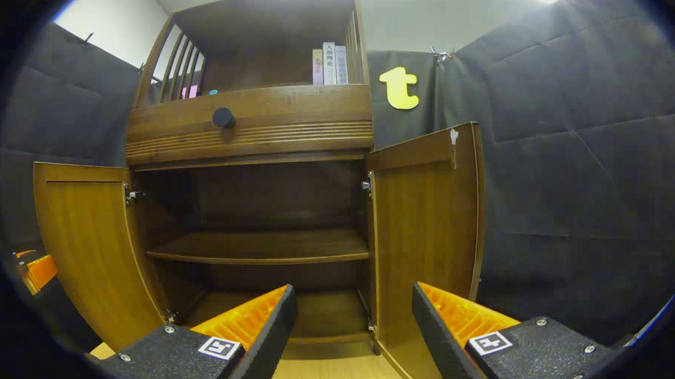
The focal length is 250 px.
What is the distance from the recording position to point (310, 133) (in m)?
0.415

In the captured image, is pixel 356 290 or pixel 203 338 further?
pixel 356 290

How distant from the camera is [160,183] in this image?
502 mm

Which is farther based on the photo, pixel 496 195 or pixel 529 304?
pixel 496 195

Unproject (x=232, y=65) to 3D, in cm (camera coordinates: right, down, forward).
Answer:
(-40.6, -52.3, 72.3)

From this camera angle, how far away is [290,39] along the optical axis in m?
0.672

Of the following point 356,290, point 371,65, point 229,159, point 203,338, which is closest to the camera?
point 203,338

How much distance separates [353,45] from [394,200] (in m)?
0.485

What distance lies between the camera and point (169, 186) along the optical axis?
0.544m

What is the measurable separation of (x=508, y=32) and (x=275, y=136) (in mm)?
1073

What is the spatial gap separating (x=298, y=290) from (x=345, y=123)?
643 millimetres

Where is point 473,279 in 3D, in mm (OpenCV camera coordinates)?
(125, 98, 184)

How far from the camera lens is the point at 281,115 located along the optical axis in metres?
0.411

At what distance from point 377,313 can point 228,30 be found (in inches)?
40.10

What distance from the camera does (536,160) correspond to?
1.871 ft

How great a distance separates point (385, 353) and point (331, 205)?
505 millimetres

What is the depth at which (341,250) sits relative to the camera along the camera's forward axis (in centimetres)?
48.2

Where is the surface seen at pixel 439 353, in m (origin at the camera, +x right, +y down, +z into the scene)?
(0.044, 0.086, 0.077)

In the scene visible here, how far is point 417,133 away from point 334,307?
0.982m

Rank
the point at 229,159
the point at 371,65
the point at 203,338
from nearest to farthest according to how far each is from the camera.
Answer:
the point at 203,338 → the point at 229,159 → the point at 371,65

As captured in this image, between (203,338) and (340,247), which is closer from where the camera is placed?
(203,338)

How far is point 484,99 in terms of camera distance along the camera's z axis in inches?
31.59

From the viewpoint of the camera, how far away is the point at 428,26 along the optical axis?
44.42 inches
